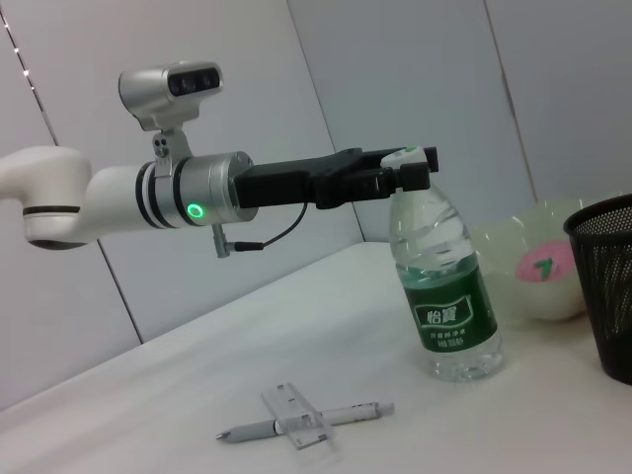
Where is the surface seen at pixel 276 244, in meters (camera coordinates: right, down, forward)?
(-0.075, 0.010, 0.962)

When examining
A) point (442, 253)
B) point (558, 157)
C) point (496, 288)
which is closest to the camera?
point (442, 253)

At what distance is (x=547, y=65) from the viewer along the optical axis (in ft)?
1.97

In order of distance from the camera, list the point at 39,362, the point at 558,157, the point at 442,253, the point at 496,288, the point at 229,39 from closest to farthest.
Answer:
the point at 442,253 < the point at 496,288 < the point at 558,157 < the point at 39,362 < the point at 229,39

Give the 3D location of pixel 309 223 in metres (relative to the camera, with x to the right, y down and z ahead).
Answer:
(-0.022, -0.024, 0.988)

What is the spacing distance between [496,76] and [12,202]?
62.0cm

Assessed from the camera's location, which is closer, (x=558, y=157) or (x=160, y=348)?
(x=558, y=157)

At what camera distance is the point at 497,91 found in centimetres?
66.5

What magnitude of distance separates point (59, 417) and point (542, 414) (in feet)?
1.73

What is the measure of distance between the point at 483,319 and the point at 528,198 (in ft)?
0.96

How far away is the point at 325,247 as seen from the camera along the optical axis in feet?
3.30

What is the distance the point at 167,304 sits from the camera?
0.88 meters

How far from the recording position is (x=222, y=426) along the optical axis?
0.52 meters

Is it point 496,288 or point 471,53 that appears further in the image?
point 471,53

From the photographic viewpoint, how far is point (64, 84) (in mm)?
808

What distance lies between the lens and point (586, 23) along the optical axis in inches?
21.66

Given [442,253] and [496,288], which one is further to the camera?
[496,288]

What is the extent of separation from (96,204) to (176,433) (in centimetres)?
21.2

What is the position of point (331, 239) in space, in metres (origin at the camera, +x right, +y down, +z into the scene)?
(0.015, 0.002, 1.009)

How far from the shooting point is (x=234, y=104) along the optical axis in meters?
0.92

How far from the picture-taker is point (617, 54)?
53.6 centimetres

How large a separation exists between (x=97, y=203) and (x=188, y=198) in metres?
0.09

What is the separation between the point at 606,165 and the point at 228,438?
1.420 ft
